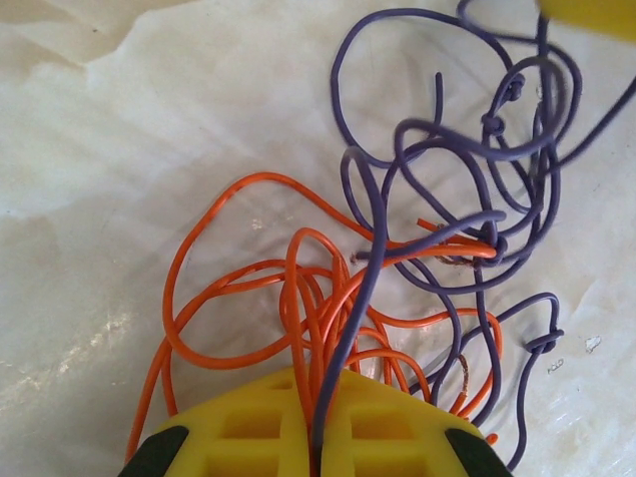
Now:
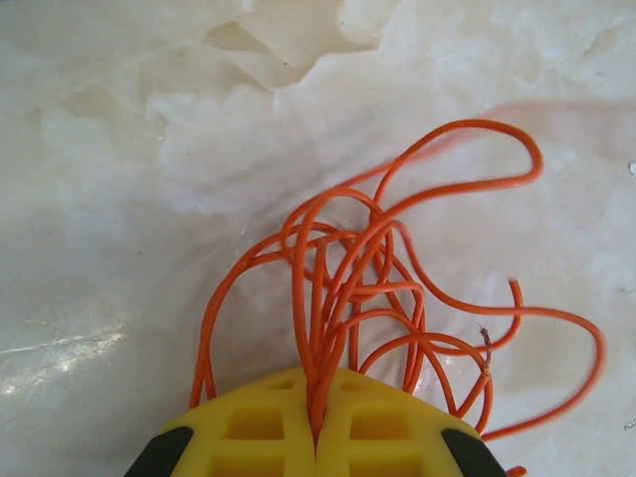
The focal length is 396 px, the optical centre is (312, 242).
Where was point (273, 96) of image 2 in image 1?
[86, 72]
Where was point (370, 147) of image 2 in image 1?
[215, 113]
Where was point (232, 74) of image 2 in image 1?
[29, 52]
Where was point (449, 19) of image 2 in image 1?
out of view
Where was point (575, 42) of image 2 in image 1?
out of view
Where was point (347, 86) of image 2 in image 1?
[177, 46]
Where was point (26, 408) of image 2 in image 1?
out of view
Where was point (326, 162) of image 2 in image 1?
[162, 138]
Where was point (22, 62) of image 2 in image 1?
out of view
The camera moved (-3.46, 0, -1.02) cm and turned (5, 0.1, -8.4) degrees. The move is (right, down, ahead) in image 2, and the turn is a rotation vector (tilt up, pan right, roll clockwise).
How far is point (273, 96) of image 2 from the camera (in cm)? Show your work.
In image 1: (86, 72)
Lens distortion: small
With the camera's turn undone = (86, 72) rotated by (-5, -0.1, 8.4) degrees = (117, 82)
Disparity in x = 117 − 273 = -156 px
Pixels from centre = 117 − 312 = -195 px
Depth = (focal length × move right − pixels from centre × move ahead) / disparity = (396 × (-3.46) − (-195) × (-1.02)) / (-156) = (-1370.16 − 198.9) / (-156) = -1569.06 / (-156) = 10.1 cm
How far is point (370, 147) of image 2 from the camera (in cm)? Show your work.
In image 1: (215, 113)
Lens distortion: small
With the camera's turn undone = (215, 113) rotated by (-5, -0.1, 8.4) degrees = (234, 138)
Disparity in x = 234 − 370 = -136 px
Pixels from centre = 234 − 312 = -78 px
Depth = (focal length × move right − pixels from centre × move ahead) / disparity = (396 × (-3.46) − (-78) × (-1.02)) / (-136) = (-1370.16 − 79.56) / (-136) = -1449.72 / (-136) = 10.7 cm
